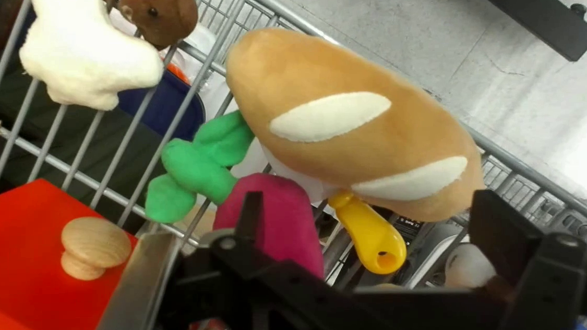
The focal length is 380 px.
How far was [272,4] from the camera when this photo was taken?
20.0cm

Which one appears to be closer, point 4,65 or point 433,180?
point 433,180

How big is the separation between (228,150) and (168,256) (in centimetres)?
11.2

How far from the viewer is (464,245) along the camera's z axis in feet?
0.71

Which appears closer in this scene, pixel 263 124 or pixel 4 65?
pixel 263 124

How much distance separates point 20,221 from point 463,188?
0.21 meters

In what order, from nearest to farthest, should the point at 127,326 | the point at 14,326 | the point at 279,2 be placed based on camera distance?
the point at 127,326, the point at 14,326, the point at 279,2

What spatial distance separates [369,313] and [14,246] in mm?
177

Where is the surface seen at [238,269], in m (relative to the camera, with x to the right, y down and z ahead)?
(-0.015, 0.028, 0.101)

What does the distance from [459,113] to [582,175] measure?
35.2 centimetres

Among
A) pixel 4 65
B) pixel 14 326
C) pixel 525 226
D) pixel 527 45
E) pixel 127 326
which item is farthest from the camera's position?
pixel 527 45

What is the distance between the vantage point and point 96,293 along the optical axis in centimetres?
18.5

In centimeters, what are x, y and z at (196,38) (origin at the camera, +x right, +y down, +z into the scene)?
(-15.5, -20.4, 61.7)

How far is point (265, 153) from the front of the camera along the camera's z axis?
0.711ft

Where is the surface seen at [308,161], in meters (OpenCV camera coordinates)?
(0.007, -0.002, 0.177)

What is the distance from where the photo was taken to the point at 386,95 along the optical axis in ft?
0.53

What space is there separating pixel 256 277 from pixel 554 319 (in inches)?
2.51

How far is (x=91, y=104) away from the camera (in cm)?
20.7

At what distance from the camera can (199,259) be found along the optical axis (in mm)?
115

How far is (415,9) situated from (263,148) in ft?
2.63

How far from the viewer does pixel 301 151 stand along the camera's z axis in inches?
6.88

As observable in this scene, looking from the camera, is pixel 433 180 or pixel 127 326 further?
pixel 433 180

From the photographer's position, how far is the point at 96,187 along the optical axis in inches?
9.56
